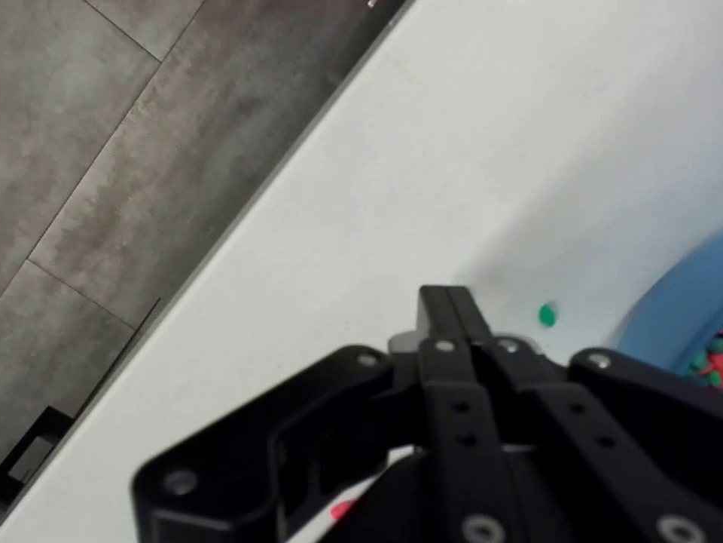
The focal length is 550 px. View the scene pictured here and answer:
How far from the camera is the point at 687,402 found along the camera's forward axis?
108 millimetres

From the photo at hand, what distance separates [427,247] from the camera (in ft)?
0.65

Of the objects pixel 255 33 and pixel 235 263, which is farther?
pixel 255 33

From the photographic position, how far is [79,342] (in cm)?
110.7

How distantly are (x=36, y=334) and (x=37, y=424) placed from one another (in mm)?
672

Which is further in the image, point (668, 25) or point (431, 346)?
point (668, 25)

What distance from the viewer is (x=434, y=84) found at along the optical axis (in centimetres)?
18.0

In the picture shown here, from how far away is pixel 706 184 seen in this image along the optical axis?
19.7 centimetres

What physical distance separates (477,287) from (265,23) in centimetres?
87.4

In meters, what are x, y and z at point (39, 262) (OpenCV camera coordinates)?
(-0.623, -0.017, 1.047)

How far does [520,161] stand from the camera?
19.0 cm

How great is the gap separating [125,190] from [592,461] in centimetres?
105.8

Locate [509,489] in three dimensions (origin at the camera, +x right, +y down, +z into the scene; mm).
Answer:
(20, 30, 77)

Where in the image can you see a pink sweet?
(341, 508)

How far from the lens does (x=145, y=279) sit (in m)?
1.07

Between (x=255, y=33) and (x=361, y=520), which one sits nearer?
(x=361, y=520)

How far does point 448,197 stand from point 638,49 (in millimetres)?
75

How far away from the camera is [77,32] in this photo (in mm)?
917
